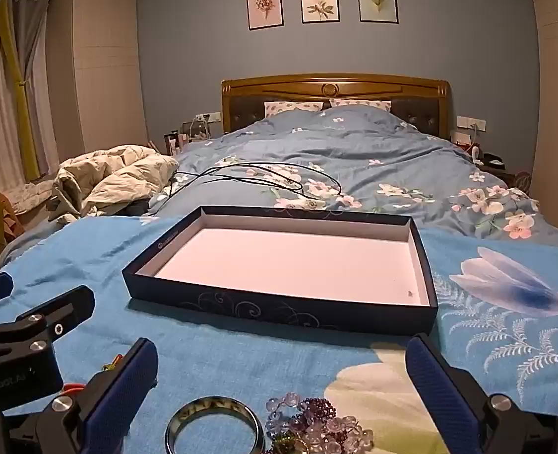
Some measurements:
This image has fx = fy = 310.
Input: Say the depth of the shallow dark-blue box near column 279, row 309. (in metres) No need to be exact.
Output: 0.24 m
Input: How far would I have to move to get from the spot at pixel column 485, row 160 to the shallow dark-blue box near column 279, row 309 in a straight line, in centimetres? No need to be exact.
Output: 239 cm
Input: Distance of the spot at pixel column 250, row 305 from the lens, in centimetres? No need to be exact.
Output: 25 cm
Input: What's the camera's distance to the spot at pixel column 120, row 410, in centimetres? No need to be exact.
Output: 7 cm
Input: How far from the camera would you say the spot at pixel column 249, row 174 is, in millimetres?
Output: 835 mm
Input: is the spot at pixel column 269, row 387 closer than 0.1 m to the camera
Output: No
